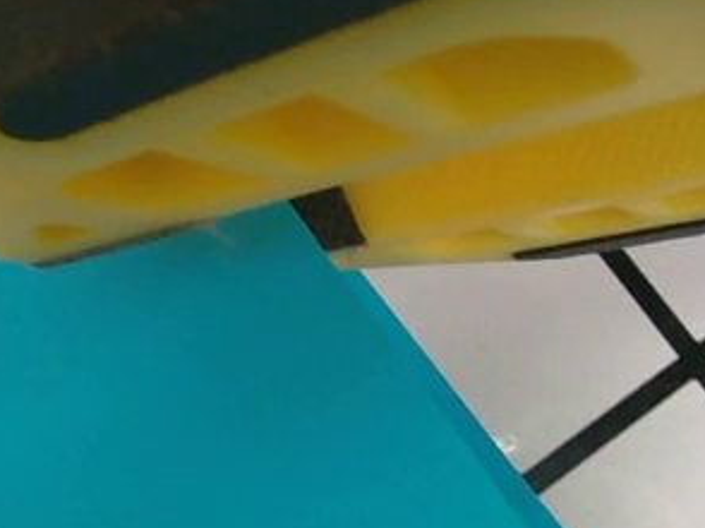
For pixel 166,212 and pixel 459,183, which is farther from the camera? pixel 459,183
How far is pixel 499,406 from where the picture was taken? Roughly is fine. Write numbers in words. fourteen centimetres
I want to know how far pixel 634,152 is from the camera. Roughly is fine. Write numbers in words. eight centimetres
